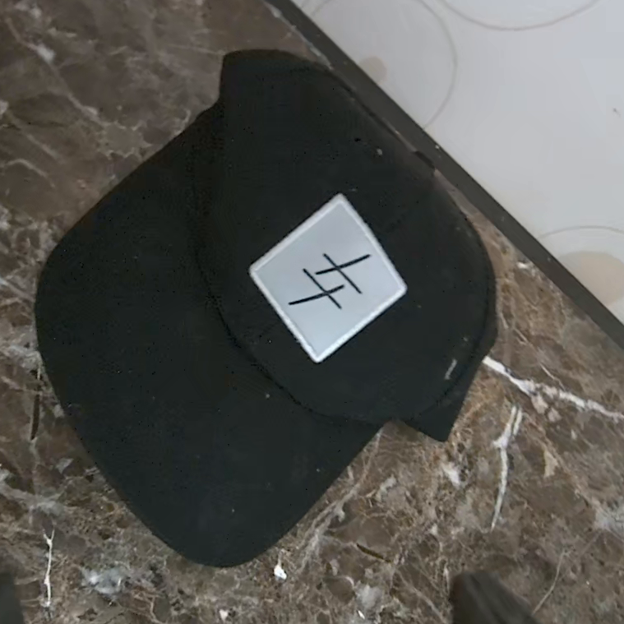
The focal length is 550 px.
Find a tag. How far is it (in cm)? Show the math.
Pixel: (328, 279)
Opposite edges: (280, 316), (377, 241)
Size in pixels = sqrt((377 - 280)^2 + (316 - 241)^2) = 123 px
Real size: about 4.9 cm
Distance = focal length * real size / size in pixels = 550 * 4.9 / 123 = 21.9 cm
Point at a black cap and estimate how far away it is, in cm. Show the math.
Pixel: (267, 293)
Opposite edges: (111, 482), (420, 159)
Size in pixels = sqrt((420 - 111)^2 + (482 - 159)^2) = 447 px
Real size: about 17.8 cm
Distance = focal length * real size / size in pixels = 550 * 17.8 / 447 = 21.9 cm
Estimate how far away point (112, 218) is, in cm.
24.2
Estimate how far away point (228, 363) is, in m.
0.232
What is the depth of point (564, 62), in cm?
31.1
